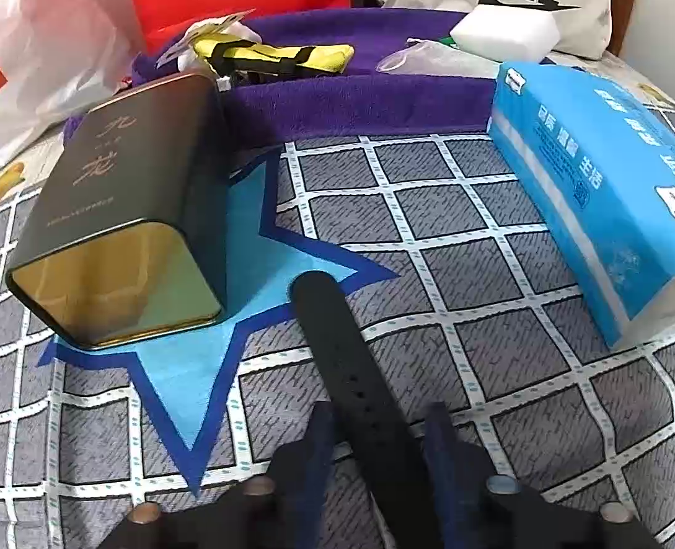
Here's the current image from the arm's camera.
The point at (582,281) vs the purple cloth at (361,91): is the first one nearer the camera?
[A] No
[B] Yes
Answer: [B]
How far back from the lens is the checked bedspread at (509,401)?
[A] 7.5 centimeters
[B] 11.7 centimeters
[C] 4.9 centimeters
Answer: [B]
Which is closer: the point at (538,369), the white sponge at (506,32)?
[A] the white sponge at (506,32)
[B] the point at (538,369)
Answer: [B]
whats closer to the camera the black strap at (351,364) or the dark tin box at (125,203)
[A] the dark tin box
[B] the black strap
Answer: [A]
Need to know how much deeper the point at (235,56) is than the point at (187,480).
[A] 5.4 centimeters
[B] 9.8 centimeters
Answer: [B]
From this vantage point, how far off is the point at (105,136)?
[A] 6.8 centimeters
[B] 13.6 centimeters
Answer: [B]
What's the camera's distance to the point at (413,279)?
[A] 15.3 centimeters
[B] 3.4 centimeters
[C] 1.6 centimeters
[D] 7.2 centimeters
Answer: [A]
